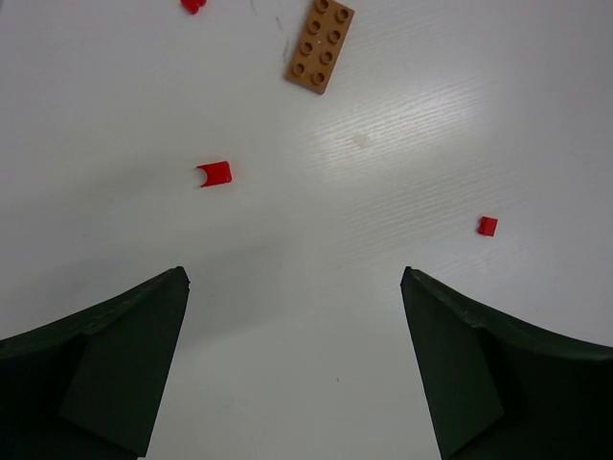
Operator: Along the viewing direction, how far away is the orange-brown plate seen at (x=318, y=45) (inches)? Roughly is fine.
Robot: 11 inches.
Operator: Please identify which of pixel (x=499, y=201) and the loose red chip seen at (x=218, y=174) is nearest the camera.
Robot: The loose red chip seen at (x=218, y=174).
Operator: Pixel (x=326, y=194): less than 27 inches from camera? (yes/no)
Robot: Yes.
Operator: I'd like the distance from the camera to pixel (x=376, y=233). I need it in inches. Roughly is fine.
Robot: 12 inches.
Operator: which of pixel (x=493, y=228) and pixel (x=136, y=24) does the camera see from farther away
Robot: Pixel (x=493, y=228).
